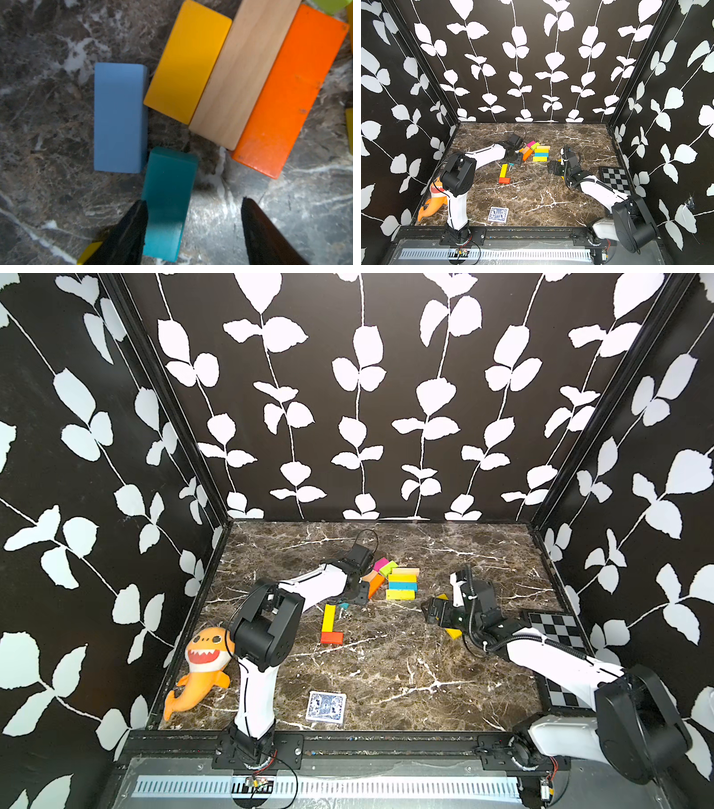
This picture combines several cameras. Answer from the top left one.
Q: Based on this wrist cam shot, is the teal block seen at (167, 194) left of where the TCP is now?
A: yes
